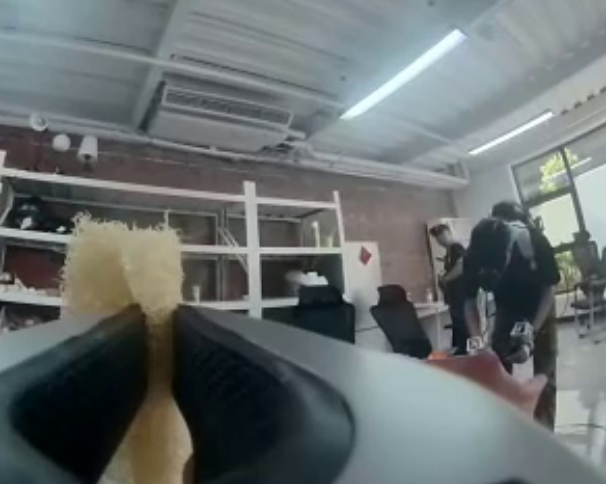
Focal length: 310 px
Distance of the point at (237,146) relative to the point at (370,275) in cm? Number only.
186
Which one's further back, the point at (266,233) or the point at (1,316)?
point at (266,233)
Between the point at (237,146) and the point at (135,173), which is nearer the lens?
point at (135,173)
